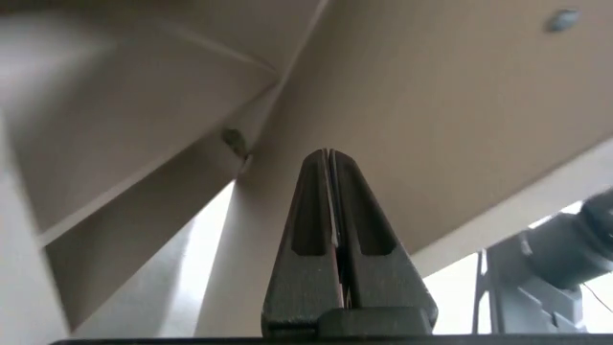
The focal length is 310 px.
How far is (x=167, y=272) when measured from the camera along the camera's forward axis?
2.059ft

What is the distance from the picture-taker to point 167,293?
2.024 ft

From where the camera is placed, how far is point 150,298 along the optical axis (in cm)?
59.7

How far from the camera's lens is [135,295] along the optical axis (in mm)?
582

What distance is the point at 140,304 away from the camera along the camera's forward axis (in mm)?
583
